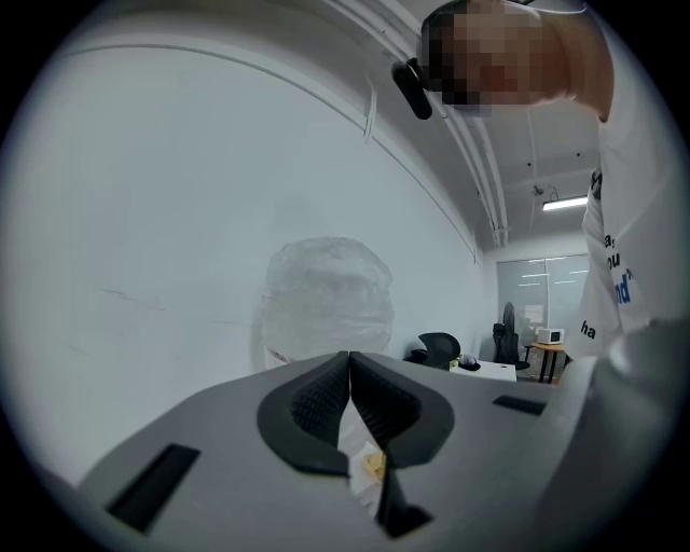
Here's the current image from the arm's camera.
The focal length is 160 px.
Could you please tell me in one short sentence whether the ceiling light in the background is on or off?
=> The ceiling light is on.
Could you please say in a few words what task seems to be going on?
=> Handling something with a gripper
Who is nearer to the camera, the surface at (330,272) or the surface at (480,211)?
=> the surface at (330,272)
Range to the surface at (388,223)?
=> 27.9 inches
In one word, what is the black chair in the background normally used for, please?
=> Sitting
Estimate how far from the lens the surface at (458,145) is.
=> 39.5 inches
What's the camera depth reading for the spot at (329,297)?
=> 8.0 inches
